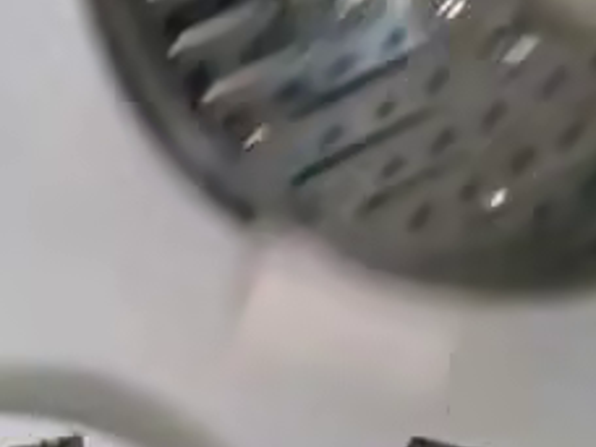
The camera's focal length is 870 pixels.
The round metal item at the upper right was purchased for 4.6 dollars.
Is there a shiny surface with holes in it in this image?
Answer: Yes, a shiny surface with holes is visible.
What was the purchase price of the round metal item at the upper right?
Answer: 4.6 dollars
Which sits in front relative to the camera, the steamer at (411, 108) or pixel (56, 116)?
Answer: the steamer at (411, 108)
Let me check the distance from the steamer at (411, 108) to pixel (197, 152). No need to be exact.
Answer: 4 in
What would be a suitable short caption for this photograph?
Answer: Blurry close-up of perforated metalware
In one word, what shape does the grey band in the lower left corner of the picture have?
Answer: Curved
